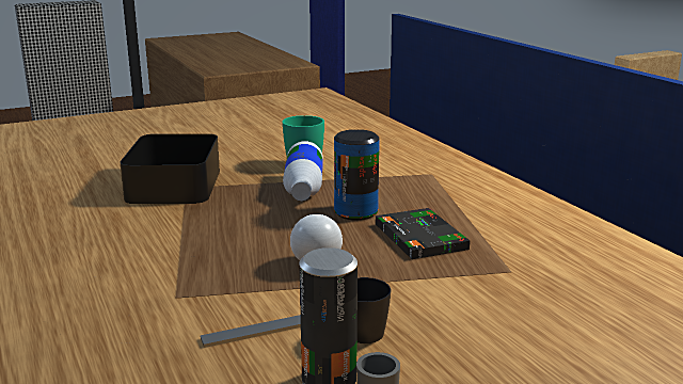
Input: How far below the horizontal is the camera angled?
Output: 21 degrees.
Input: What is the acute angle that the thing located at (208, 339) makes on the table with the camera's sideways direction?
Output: 22 degrees.
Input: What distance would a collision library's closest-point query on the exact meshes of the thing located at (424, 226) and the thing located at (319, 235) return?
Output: 9 cm.
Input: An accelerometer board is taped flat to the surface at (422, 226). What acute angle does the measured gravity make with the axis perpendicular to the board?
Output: 0 degrees.
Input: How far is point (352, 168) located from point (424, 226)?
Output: 13 cm.
